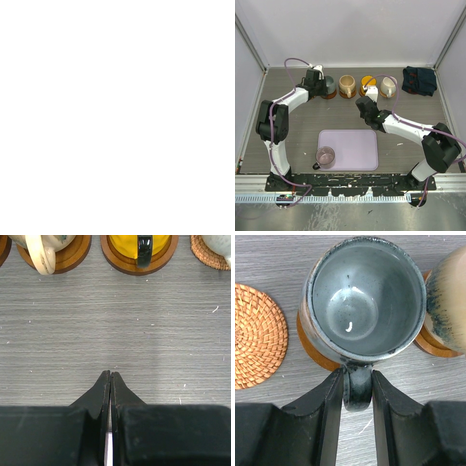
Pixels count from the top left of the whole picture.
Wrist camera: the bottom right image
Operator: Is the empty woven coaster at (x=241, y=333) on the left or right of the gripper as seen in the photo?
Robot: left
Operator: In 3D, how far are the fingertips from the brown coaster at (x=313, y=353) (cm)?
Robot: 6.7 cm
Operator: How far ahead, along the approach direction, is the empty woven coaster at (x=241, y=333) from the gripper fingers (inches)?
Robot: 2.0 in
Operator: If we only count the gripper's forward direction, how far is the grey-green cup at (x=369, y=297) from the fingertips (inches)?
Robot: 1.6 in
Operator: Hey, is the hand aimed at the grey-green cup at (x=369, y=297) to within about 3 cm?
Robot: no
